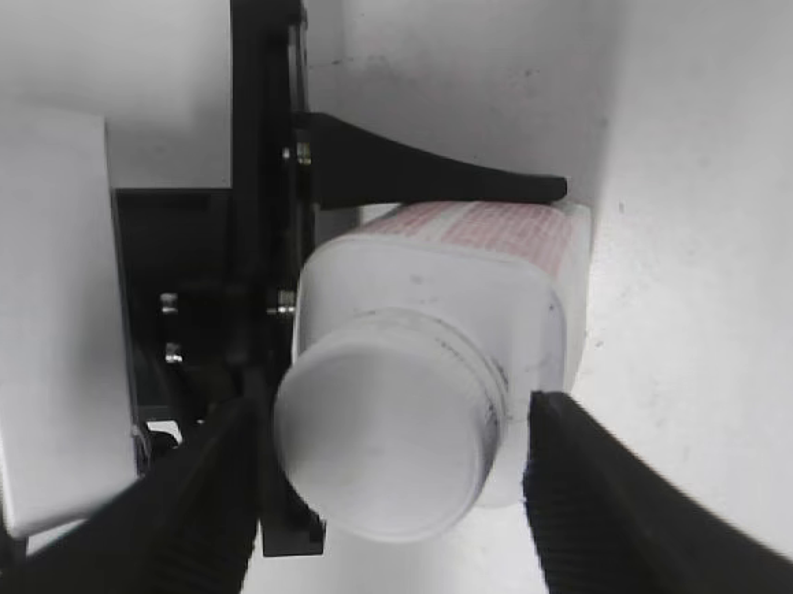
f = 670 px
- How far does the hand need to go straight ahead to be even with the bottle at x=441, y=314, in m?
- 0.008 metres
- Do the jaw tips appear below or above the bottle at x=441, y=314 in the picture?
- below
